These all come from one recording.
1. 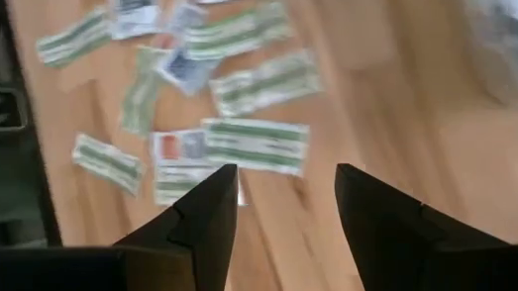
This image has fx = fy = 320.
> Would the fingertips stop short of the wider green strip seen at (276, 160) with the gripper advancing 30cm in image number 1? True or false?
false
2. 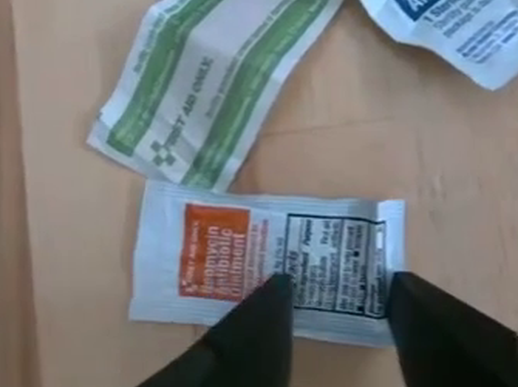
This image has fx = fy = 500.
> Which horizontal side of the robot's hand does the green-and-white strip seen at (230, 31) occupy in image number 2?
left
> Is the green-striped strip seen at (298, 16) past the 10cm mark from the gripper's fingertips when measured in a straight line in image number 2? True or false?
false
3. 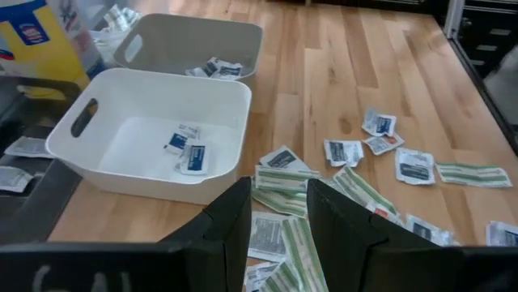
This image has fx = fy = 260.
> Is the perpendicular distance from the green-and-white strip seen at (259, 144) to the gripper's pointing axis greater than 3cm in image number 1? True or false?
true
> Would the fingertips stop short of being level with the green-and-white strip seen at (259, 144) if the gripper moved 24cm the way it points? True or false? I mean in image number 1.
false
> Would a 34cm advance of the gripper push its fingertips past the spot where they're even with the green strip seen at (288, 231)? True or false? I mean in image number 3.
true
